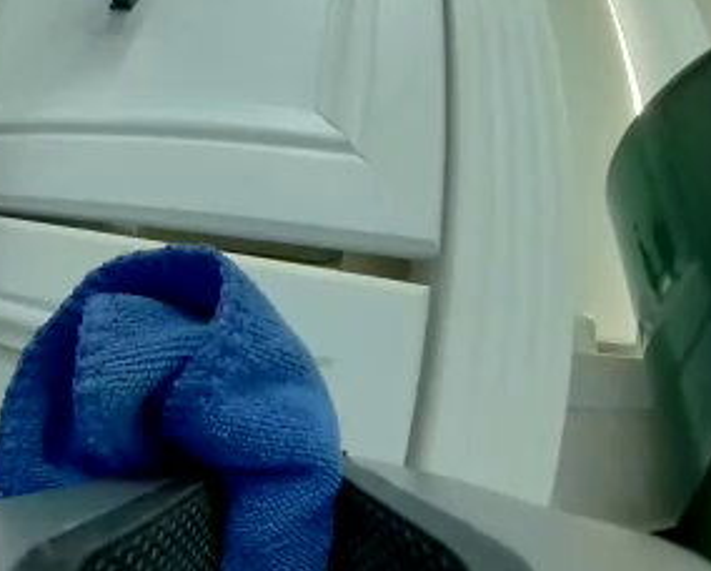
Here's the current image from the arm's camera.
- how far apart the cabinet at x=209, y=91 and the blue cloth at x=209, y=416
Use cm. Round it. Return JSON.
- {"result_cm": 12}
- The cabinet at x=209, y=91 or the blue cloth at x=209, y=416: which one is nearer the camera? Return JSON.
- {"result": "blue cloth"}
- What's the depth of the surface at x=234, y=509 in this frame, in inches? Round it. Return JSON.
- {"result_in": 3}
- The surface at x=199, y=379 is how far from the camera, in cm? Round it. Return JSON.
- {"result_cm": 7}
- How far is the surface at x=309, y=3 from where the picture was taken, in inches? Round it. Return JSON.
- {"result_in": 6}
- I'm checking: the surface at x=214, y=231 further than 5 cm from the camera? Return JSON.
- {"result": true}
